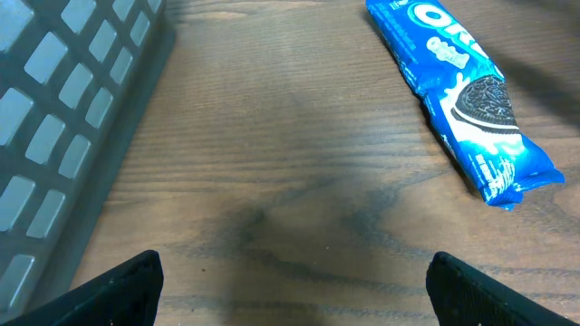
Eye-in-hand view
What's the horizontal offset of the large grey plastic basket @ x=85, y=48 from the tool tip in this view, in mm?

Roughly 120 millimeters left for the large grey plastic basket @ x=85, y=48.

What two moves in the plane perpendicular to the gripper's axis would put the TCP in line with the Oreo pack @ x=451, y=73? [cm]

Aligning the claw with the Oreo pack @ x=451, y=73 in the gripper's frame takes 10.8 centimeters right and 4.0 centimeters up.

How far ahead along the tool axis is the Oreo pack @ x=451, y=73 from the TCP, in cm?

About 13.3 centimeters, forward only.

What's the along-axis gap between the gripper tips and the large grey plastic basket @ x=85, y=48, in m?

Around 0.110 meters to go.

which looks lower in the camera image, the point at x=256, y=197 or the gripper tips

In the camera image, the gripper tips appear lower than the point at x=256, y=197.

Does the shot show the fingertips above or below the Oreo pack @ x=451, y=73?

In the shot, the fingertips are below the Oreo pack @ x=451, y=73.

